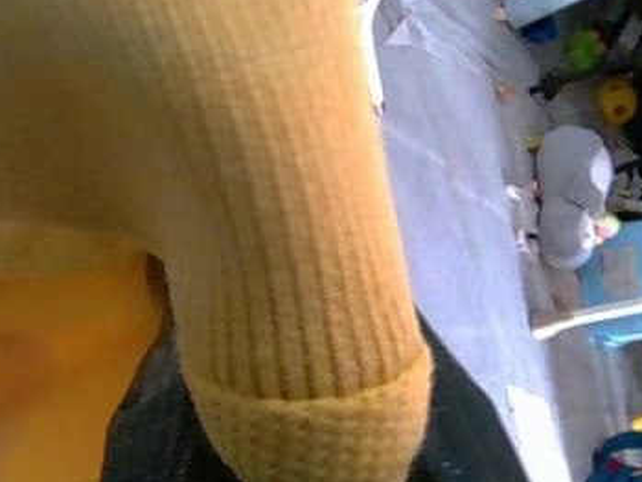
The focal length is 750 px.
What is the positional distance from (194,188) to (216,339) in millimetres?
12

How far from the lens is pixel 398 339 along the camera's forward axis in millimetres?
59

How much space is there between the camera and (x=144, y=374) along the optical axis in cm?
7.2

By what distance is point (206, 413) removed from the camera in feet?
0.194

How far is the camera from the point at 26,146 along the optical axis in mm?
66

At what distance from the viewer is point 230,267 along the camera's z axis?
5.8cm

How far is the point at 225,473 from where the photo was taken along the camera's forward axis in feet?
0.205

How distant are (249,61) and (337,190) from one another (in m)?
0.012

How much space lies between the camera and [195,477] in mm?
62

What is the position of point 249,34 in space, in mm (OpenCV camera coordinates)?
(-5, -16, 56)

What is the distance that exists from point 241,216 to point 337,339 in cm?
1.2

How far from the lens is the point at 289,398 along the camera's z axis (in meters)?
0.056

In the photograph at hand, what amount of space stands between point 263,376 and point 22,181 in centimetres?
3.3

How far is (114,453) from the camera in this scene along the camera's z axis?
0.065 metres

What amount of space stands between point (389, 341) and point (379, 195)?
12 mm

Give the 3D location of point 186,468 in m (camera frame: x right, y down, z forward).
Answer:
(-0.012, 0.019, 0.063)

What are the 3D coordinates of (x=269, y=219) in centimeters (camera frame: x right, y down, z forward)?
(-0.4, -0.2, 5.7)
